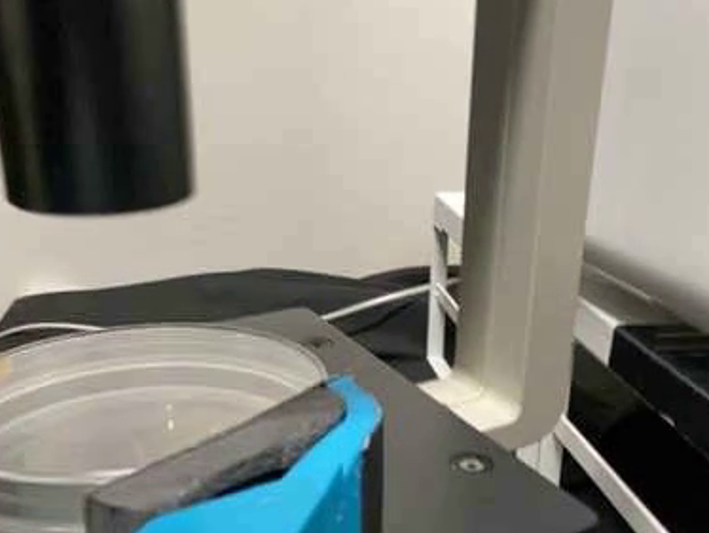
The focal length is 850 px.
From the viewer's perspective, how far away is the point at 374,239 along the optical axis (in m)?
1.004

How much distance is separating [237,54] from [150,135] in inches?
29.39

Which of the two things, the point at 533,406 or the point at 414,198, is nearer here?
the point at 533,406

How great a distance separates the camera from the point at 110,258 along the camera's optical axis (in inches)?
37.18

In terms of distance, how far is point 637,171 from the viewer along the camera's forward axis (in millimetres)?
369

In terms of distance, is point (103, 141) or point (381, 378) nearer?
point (103, 141)

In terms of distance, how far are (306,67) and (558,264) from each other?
0.707 meters

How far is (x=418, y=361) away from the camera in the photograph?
2.538ft

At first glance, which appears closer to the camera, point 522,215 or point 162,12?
point 162,12

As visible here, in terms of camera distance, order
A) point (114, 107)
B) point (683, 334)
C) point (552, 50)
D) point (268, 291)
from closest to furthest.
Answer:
point (114, 107)
point (552, 50)
point (683, 334)
point (268, 291)

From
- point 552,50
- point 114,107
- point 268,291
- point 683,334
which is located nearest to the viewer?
point 114,107

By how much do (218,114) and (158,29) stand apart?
0.753 metres

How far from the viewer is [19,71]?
0.178m

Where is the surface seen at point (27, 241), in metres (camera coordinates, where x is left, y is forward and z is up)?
(0.348, 0.920, 0.026)

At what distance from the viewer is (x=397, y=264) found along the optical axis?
1.019 metres

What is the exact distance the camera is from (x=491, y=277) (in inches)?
10.81

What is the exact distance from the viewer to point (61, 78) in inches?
6.95

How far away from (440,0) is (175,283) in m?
0.423

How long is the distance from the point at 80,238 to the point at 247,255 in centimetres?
18.0

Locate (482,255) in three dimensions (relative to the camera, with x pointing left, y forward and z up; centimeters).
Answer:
(-4.1, 27.6, 0.4)

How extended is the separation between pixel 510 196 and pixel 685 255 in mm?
115

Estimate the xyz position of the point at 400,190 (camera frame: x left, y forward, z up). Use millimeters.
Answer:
(-54, 991, 87)

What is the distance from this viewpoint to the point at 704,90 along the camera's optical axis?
1.067 feet
